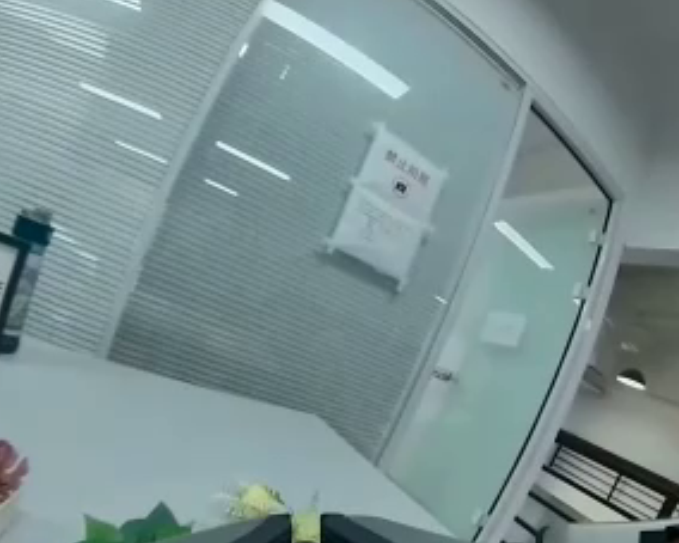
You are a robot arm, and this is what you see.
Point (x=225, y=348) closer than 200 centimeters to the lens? yes
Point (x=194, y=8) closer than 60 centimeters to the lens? no
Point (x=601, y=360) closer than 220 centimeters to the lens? no
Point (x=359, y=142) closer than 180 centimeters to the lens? yes
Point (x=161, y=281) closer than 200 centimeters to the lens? yes
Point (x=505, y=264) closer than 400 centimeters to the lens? yes
